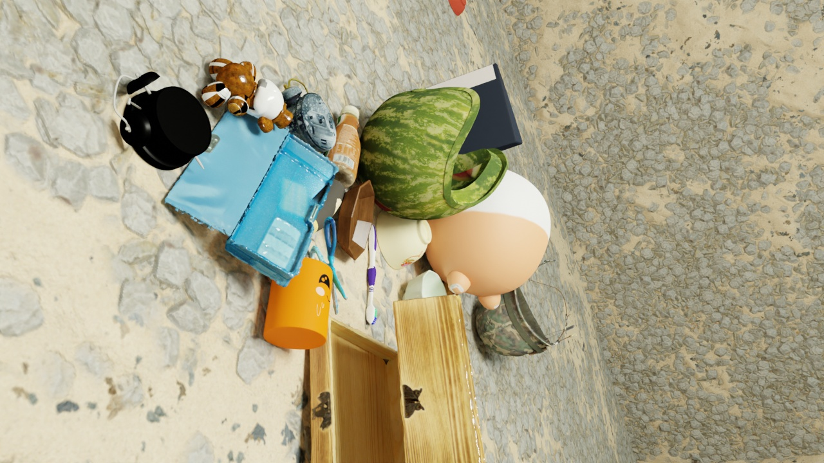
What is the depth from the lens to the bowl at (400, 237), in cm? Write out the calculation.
Opposite edges: (395, 216), (395, 269)
Real size parallel to the image plane ≈ 10.0 cm
Apparent size = 269 - 216 = 53 px
Focal length ≈ 590 px
Distance = focal length × real size / apparent size = 590 × 10.0 / 53 = 111.3 cm
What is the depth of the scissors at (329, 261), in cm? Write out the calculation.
Opposite edges: (324, 221), (338, 313)
Real size parallel to the image plane ≈ 12.8 cm
Apparent size = √((338 - 324)² + (313 - 221)²) = 93 px
Distance = focal length × real size / apparent size = 590 × 12.8 / 93 = 81.2 cm
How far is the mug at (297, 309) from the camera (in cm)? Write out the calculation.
Opposite edges: (306, 257), (306, 349)
Real size parallel to the image plane ≈ 12.1 cm
Apparent size = 349 - 257 = 92 px
Distance = focal length × real size / apparent size = 590 × 12.1 / 92 = 77.6 cm
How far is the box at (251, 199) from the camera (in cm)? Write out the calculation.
Opposite edges: (186, 167), (307, 253)
Real size parallel to the image plane ≈ 18.9 cm
Apparent size = √((307 - 186)² + (253 - 167)²) = 148 px
Distance = focal length × real size / apparent size = 590 × 18.9 / 148 = 75.3 cm
